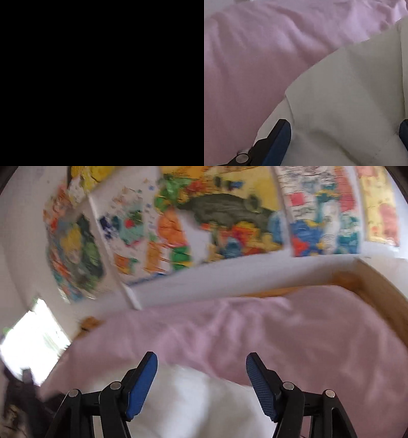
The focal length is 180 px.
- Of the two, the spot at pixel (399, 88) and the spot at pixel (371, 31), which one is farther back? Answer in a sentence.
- Between the spot at pixel (399, 88) and the spot at pixel (371, 31), the object deeper in the scene is the spot at pixel (371, 31).
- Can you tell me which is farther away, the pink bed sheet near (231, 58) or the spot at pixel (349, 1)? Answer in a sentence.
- As for the pink bed sheet near (231, 58) and the spot at pixel (349, 1), the farther away is the spot at pixel (349, 1).
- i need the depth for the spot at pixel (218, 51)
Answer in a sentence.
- The photo places the spot at pixel (218, 51) at a depth of 23.2 cm.
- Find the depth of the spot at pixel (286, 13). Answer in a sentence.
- In this image, the depth of the spot at pixel (286, 13) is roughly 26.0 cm.
